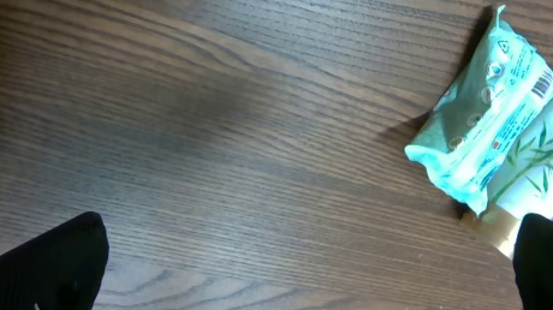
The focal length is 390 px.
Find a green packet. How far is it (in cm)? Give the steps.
Location: (499, 94)
Edges: (439, 187), (532, 47)
Size in pixels = sqrt((532 - 439)^2 + (187 - 47)^2) = 168 px
Real size: about 11.7 cm
Depth = focal length * real size / size in pixels = 390 * 11.7 / 168 = 27.2 cm
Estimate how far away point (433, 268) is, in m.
0.316
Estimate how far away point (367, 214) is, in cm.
29.0
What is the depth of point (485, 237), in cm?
29.7
